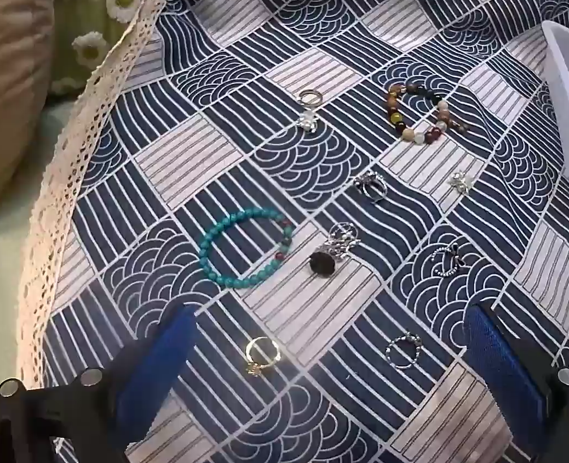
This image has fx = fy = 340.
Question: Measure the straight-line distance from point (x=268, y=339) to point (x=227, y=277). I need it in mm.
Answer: 48

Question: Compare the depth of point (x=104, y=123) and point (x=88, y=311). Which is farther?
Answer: point (x=104, y=123)

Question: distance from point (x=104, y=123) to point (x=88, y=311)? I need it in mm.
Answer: 168

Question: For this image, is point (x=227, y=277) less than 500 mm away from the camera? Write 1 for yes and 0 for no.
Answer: 1

